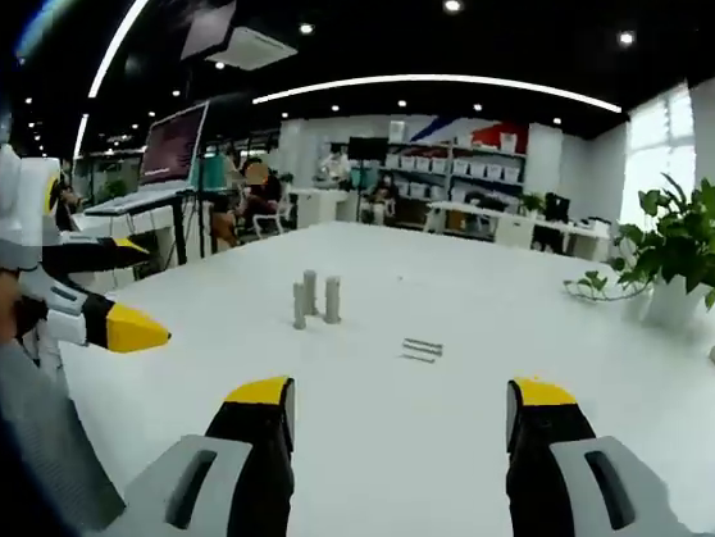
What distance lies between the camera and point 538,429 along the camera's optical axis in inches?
2.22

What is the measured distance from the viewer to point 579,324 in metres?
0.348

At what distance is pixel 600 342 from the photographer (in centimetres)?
29.1

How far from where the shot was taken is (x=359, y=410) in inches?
8.50

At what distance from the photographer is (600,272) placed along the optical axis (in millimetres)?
665

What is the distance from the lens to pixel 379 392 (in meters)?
0.238

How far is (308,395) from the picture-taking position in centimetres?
22.9

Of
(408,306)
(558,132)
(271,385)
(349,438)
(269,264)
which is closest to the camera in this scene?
(271,385)

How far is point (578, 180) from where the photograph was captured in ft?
12.146

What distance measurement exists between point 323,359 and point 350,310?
0.377ft

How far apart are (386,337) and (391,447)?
0.523 feet

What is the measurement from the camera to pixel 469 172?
421.3 centimetres

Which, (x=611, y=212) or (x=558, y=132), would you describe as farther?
(x=558, y=132)

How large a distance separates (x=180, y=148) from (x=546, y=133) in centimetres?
556.4

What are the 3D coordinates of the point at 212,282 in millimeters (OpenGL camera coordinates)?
(-257, -26, -430)

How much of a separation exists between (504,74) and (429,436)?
4.395 metres

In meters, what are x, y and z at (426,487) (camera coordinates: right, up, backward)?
(0.043, -0.156, -0.141)

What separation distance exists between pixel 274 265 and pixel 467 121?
5111mm

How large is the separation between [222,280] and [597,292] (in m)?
0.840

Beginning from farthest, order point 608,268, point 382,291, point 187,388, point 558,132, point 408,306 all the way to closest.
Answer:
point 558,132 → point 608,268 → point 382,291 → point 408,306 → point 187,388

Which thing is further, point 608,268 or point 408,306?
point 608,268

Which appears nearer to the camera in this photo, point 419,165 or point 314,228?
point 314,228

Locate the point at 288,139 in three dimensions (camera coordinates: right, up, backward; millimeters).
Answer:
(-1259, 2258, -4322)
